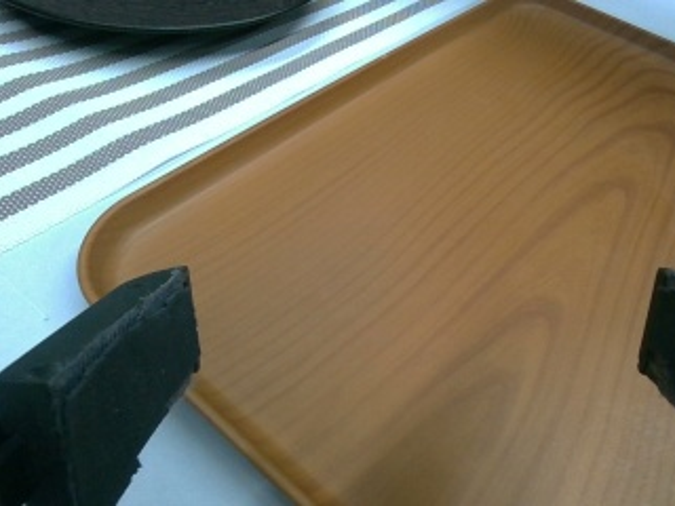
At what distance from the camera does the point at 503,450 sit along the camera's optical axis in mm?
134

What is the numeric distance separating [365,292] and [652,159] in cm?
18.4

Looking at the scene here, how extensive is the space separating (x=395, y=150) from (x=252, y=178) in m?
0.07

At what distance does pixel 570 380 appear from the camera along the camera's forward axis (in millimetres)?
149

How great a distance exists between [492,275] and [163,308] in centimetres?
13.2

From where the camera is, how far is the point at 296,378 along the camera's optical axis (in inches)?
5.68

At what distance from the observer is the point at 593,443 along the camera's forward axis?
0.14 m

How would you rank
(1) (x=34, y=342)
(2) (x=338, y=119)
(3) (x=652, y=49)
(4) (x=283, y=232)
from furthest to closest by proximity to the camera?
(3) (x=652, y=49) > (2) (x=338, y=119) > (4) (x=283, y=232) > (1) (x=34, y=342)

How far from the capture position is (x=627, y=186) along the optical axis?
21.5 centimetres

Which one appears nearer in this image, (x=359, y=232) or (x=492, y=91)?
(x=359, y=232)

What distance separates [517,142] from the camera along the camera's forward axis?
0.23 metres

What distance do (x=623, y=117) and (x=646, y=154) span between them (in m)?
0.03

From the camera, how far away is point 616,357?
0.511ft

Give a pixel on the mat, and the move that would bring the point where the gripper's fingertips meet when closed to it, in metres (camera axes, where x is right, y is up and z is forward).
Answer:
[24,127], offset (-0.158, 0.062, 0.101)

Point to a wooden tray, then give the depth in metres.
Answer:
[479,241], 0.185 metres

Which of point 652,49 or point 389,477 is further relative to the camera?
point 652,49

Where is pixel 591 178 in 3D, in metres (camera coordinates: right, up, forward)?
(0.127, 0.037, 0.217)

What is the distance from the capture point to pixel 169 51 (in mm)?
259

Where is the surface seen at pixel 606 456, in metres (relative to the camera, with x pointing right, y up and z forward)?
(0.083, -0.063, 0.134)
